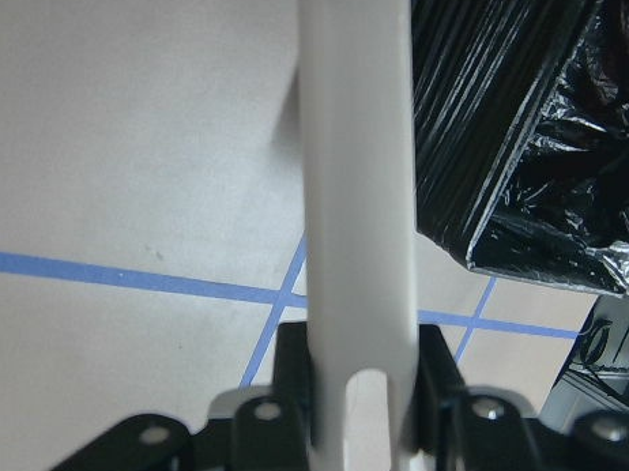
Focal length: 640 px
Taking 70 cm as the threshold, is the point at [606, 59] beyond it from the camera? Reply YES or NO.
NO

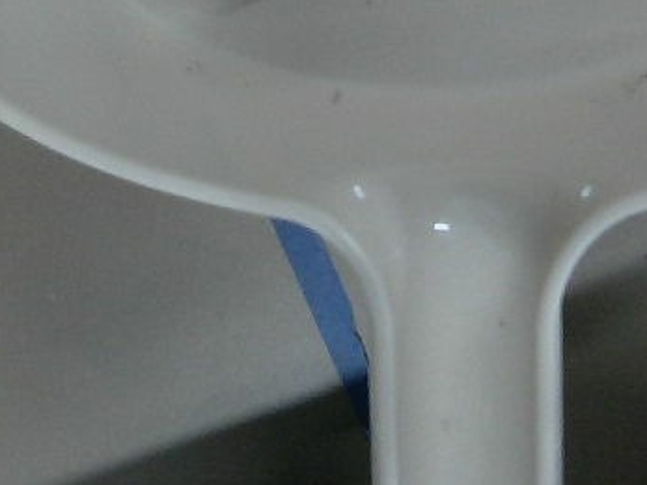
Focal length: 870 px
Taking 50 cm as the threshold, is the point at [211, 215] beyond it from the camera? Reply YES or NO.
NO

